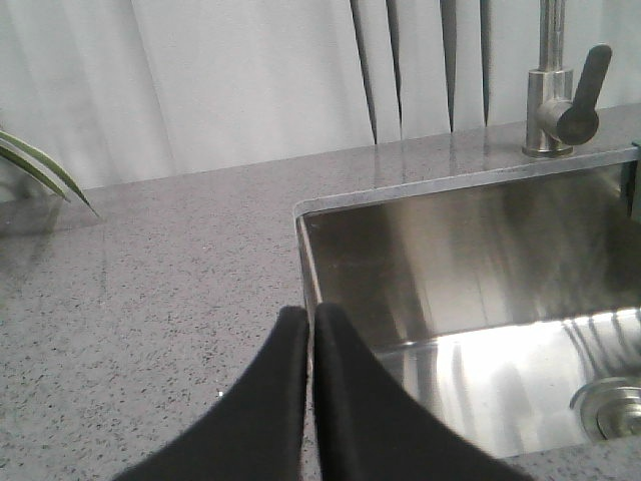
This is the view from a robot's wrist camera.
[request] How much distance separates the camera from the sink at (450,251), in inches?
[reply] Approximately 21.6 in.
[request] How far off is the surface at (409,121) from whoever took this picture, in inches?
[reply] Approximately 26.0 in.
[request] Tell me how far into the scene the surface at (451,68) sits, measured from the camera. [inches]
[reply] Approximately 25.1 in.
